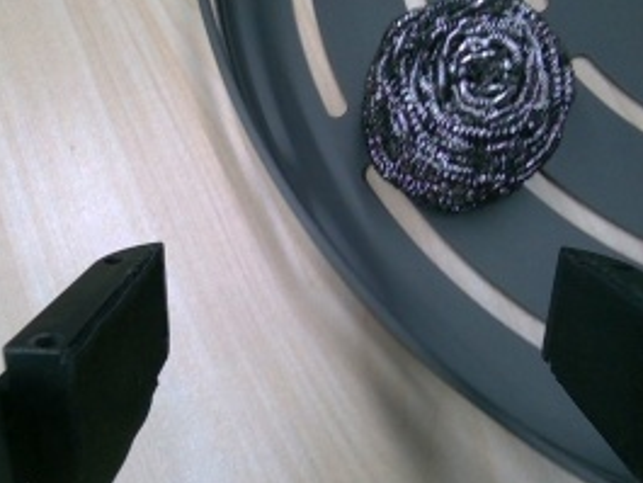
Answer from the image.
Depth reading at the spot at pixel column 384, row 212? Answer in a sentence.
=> Seen from the camera, the spot at pixel column 384, row 212 lies at a depth of 7.1 in.
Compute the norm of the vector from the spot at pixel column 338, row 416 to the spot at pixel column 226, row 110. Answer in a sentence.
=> Taking depth into account, the spot at pixel column 338, row 416 and the spot at pixel column 226, row 110 are 4.5 in apart.
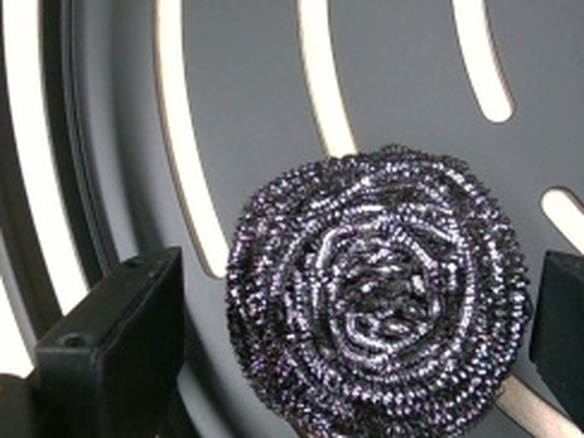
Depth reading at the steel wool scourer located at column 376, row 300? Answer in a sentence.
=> Seen from the camera, the steel wool scourer located at column 376, row 300 lies at a depth of 3.6 in.
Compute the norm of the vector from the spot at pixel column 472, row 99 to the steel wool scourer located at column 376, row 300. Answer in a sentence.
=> Taking depth into account, the spot at pixel column 472, row 99 and the steel wool scourer located at column 376, row 300 are 2.7 in apart.
